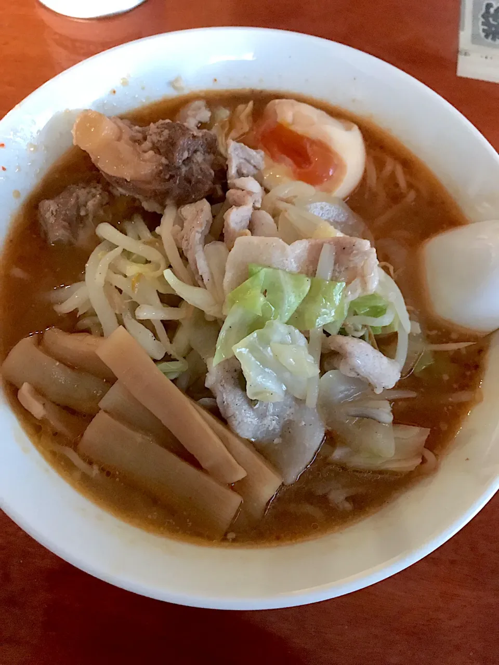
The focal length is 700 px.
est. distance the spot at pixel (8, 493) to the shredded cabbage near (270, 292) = 5.0 inches
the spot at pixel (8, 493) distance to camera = 10.4 inches
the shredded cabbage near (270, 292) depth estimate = 10.9 inches
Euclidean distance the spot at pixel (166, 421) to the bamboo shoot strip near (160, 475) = 0.9 inches
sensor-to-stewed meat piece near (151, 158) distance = 12.3 inches
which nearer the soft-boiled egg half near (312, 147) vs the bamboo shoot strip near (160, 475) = the bamboo shoot strip
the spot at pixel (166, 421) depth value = 10.9 inches
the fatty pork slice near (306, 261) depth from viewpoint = 11.4 inches
